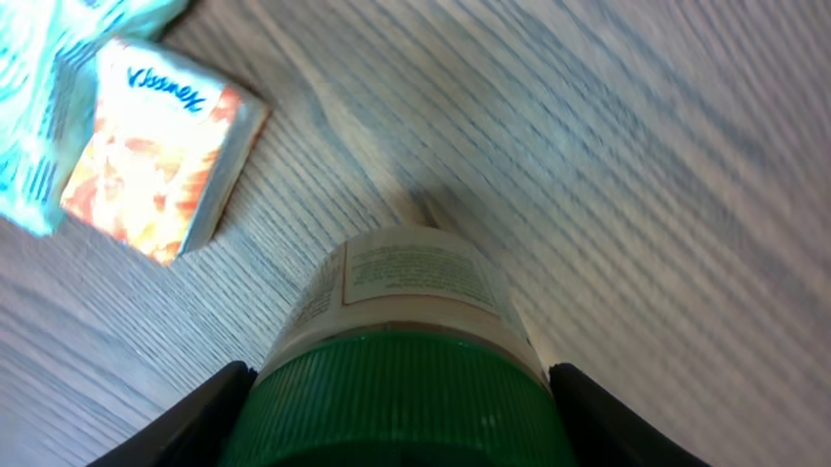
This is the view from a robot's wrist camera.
Which sideways nudge to the packet seen at 179,118 is the risky one with the green cap seen at 394,397 nearby, left or right from the camera's view?
right
Spin the picture a full turn in its own plane. Which side of the packet seen at 179,118 is the green cap seen at 394,397 on then, left or right?
right
